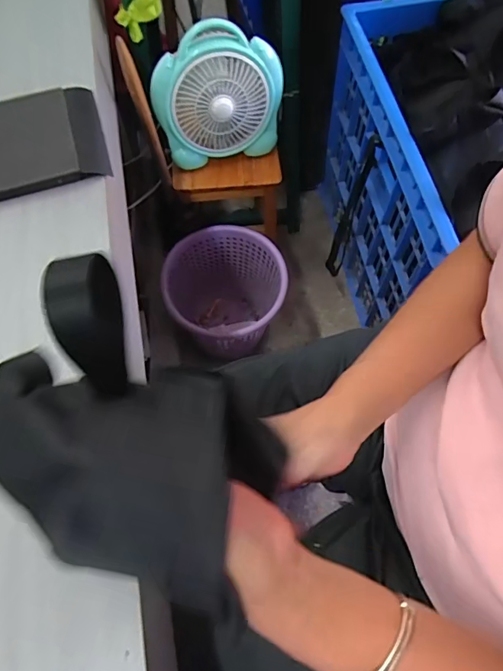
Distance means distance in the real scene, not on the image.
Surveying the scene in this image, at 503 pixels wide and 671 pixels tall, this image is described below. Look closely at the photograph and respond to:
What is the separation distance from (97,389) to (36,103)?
1.632ft

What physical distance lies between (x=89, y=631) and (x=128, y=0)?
917mm

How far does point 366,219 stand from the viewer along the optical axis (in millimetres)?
1007

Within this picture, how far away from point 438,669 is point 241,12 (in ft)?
6.131

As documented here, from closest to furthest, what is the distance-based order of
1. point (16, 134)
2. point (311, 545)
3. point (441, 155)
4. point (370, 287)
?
point (311, 545) < point (16, 134) < point (441, 155) < point (370, 287)

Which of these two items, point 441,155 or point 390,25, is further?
point 390,25

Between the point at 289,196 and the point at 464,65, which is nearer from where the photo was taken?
the point at 464,65

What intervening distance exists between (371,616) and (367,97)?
885 millimetres

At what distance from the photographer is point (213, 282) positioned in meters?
1.161

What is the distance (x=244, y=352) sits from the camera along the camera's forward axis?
1197 mm

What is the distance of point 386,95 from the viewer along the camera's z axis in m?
0.795

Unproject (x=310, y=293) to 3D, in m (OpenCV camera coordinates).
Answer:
(0.170, -0.120, 1.296)

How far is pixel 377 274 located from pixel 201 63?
53.8 cm

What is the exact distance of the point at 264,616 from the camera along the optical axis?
237mm

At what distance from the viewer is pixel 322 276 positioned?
1.303 metres

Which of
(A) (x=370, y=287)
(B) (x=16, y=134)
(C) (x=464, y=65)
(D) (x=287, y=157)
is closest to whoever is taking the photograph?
(B) (x=16, y=134)

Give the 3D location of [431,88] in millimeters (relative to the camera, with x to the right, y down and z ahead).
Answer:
(337, -463, 845)

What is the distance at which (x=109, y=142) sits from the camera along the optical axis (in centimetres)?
71.5

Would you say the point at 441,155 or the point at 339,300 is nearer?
the point at 441,155

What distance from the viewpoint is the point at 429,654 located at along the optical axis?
0.873 ft

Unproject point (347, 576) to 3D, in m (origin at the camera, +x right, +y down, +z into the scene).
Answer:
(0.058, 0.146, 0.278)

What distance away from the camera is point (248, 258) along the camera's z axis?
1.115 metres

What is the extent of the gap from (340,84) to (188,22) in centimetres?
40.6
